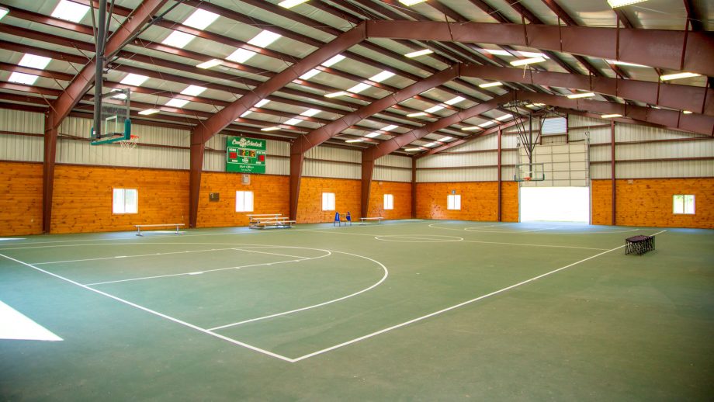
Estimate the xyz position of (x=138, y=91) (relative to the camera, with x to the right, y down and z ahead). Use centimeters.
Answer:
(-1114, -560, 2122)

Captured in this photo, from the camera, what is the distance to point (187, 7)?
15.1m

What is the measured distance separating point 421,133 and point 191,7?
2243 cm

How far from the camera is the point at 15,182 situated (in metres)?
21.5

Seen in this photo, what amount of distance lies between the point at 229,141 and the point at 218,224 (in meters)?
5.90

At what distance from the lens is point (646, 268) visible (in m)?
12.5

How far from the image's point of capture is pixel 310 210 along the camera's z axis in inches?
1361

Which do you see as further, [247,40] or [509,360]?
[247,40]

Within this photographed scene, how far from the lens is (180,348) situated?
5660 mm

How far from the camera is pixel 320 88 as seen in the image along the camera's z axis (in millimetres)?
23578

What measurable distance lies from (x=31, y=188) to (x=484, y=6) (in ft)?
77.8

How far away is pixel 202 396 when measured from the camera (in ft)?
13.9

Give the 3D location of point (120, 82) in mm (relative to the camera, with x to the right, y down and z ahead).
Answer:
(-11691, -5855, 20578)

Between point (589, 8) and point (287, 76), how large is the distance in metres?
13.6

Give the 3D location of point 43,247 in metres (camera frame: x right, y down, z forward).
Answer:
(-12.46, 1.87, 16.55)

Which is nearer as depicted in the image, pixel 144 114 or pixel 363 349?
pixel 363 349

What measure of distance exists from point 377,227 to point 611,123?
19.7 meters

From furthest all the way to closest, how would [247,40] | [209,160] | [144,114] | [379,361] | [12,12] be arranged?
1. [209,160]
2. [144,114]
3. [247,40]
4. [12,12]
5. [379,361]

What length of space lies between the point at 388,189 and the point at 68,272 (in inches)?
1258

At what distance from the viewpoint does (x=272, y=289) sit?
9.34 meters

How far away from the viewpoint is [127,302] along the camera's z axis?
319 inches

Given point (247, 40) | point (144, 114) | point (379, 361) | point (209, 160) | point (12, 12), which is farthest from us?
point (209, 160)

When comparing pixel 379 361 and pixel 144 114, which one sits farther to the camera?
pixel 144 114
